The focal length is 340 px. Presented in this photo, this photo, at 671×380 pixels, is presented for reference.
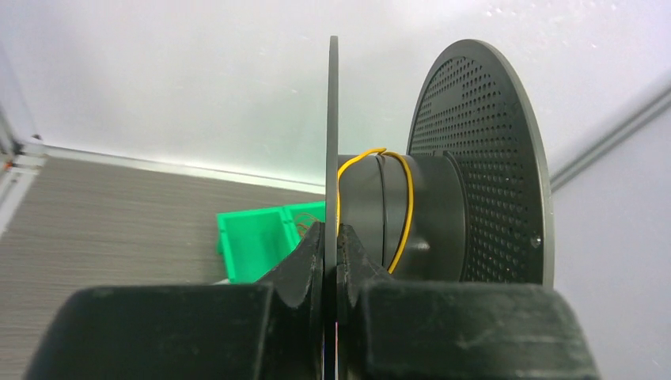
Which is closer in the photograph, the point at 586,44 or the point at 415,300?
the point at 415,300

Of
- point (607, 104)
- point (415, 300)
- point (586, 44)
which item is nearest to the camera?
point (415, 300)

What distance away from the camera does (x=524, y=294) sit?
34 millimetres

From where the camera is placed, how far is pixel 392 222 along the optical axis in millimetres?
162

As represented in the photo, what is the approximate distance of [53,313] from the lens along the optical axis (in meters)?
0.492

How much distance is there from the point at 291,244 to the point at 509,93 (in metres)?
0.511

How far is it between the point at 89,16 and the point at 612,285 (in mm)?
1081

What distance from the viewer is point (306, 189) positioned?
800 mm

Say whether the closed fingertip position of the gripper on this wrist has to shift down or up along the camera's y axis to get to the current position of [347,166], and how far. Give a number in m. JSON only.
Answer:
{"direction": "up", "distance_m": 0.031}

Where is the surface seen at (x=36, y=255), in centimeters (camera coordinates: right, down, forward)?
(-46.7, 9.9, 52.9)

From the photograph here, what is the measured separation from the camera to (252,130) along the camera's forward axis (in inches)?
26.68

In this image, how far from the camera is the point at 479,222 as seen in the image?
0.493 ft

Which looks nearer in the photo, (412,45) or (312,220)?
(412,45)

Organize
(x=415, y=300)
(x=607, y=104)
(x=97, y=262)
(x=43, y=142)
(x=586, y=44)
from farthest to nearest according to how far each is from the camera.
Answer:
(x=607, y=104) > (x=43, y=142) > (x=586, y=44) > (x=97, y=262) > (x=415, y=300)

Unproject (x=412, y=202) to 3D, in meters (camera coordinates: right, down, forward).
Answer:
(0.037, 0.005, 0.165)

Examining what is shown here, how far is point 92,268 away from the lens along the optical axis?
545 millimetres

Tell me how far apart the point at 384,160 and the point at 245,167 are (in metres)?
0.626

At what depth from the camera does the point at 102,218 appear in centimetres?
59.6

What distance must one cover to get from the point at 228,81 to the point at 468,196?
0.530 metres

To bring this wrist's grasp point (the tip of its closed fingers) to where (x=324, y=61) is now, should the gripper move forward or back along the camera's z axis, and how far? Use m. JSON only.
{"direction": "forward", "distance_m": 0.426}

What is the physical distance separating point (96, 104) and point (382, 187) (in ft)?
2.095

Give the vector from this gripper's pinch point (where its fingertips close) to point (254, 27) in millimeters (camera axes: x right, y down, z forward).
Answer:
(-121, -270, 371)

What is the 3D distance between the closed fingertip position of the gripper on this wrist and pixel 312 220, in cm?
55.2

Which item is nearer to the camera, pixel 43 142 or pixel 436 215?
pixel 436 215

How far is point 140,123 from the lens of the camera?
0.641 metres

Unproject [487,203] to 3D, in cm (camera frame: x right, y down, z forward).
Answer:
(6.5, 0.5, 14.5)

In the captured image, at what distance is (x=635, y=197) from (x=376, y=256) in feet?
2.725
